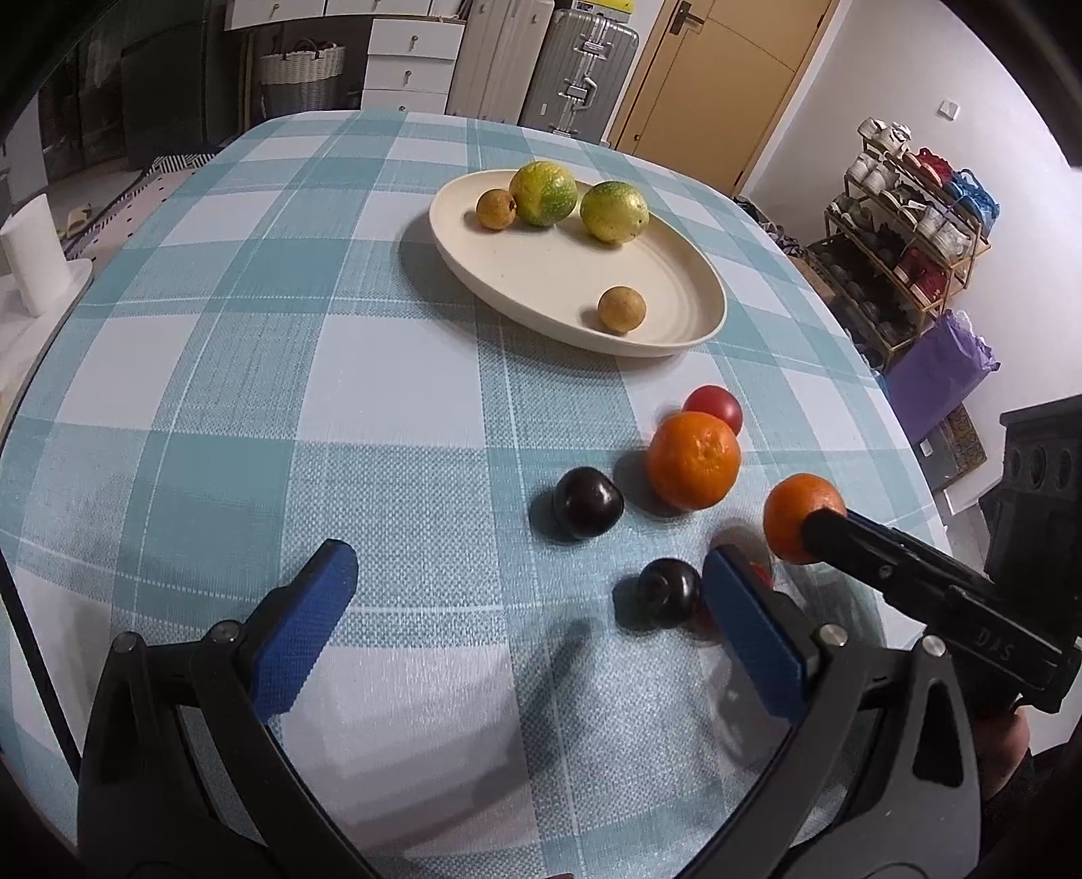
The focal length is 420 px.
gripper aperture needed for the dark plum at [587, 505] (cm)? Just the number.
2.5

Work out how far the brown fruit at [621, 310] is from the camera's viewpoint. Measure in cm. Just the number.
20.9

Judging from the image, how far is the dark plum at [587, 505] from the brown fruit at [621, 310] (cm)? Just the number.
11.4

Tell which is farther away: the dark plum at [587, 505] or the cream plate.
cream plate

